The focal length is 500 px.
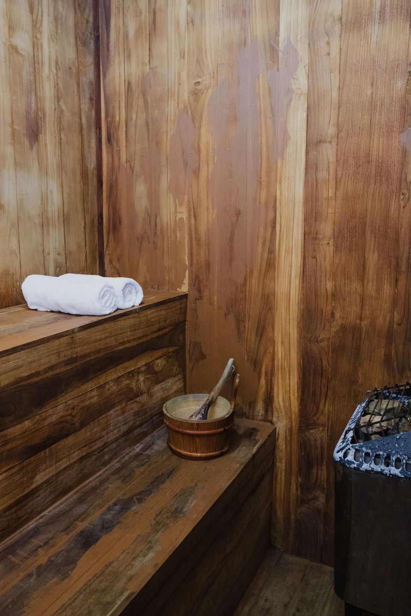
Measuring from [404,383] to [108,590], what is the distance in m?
1.23

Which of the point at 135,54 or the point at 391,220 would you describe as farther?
the point at 135,54

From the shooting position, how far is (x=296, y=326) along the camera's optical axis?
1.99 meters

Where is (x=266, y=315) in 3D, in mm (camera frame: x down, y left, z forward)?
(31, -250, 2045)

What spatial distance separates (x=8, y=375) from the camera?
4.43 ft

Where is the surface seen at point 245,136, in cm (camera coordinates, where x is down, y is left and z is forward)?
(-68, -16, 197)

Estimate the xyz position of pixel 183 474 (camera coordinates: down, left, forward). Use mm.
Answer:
(578, 75, 1719)

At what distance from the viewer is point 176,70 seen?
205 centimetres

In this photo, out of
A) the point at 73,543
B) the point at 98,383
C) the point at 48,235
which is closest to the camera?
the point at 73,543

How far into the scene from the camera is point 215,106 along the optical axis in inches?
78.8

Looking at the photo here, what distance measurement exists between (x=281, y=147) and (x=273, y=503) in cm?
149

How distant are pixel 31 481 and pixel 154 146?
142 cm

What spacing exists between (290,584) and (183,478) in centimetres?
71

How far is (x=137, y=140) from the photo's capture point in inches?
85.6

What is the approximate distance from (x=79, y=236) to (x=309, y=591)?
1.73m

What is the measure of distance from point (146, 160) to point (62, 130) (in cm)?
37

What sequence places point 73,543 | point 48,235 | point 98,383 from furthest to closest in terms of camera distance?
1. point 48,235
2. point 98,383
3. point 73,543

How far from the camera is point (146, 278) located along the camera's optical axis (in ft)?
7.41

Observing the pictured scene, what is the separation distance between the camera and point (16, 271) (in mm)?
1912

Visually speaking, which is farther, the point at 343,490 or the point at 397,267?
the point at 397,267

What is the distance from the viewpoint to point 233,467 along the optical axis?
177 centimetres

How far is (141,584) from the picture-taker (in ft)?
4.00
